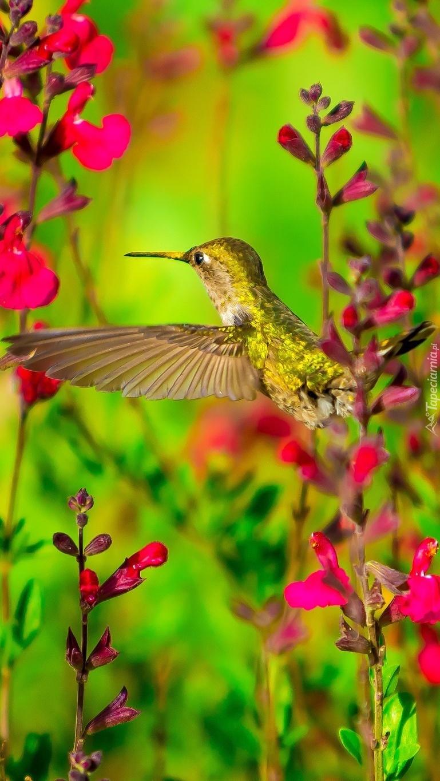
Q: In this picture, how far from the camera is the red flower at (128, 573) (centimeters)?
A: That's 21.6 centimeters.
Q: Quick check: width of the red flower at (128, 573) (centimeters)?
A: 0.5 centimeters wide.
Q: What depth does the camera see the flower cluster at (104, 643) at (centimeters)?
A: Approximately 20.4 centimeters.
Q: Could you tell me how long the red flower at (128, 573) is in the real world (centimeters)?
A: It measures roughly 1.7 centimeters.
